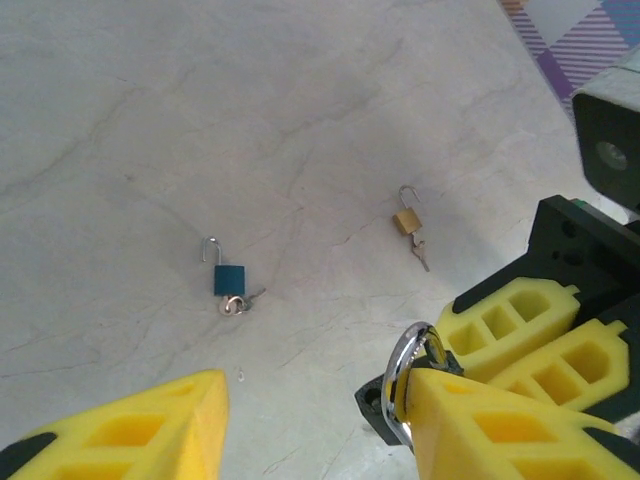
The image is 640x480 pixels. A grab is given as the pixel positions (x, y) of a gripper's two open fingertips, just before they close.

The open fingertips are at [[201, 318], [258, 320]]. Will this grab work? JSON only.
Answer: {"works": false, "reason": "slips"}

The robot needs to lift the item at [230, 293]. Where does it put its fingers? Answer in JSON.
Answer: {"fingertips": [[200, 291], [256, 290]]}

